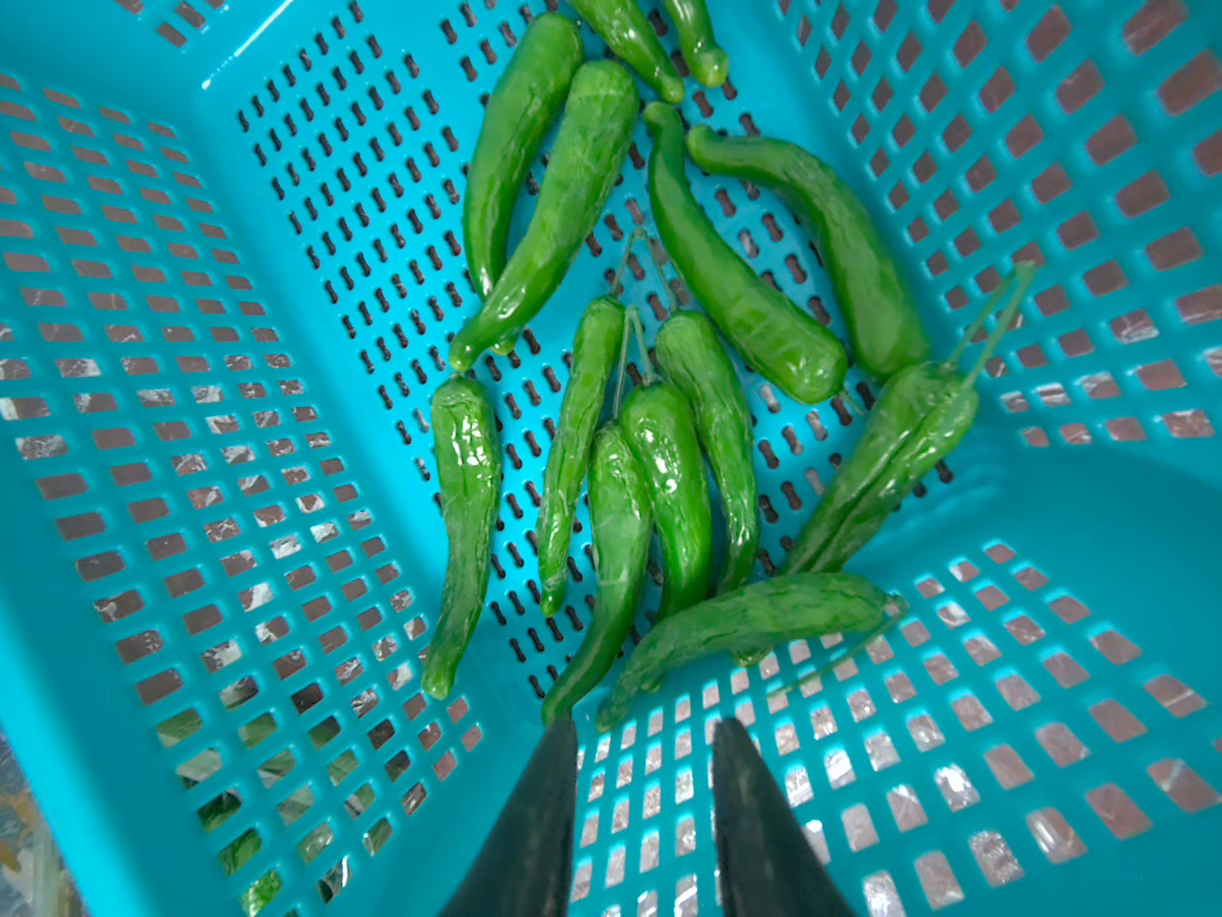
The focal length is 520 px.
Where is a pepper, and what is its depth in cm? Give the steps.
Location: (778, 338)
Edge pixels: (650, 155), (825, 399)
Span in pixels = √((825 - 650)² + (399 - 155)²) = 300 px
Actual span ≈ 9.0 cm
Distance = focal length × actual span / span in pixels = 520 × 9.0 / 300 = 15.6 cm
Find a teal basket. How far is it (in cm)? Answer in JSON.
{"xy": [1109, 733], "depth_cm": 9.6}
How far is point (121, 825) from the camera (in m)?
0.11
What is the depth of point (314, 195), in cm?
20.2
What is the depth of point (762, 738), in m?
0.14
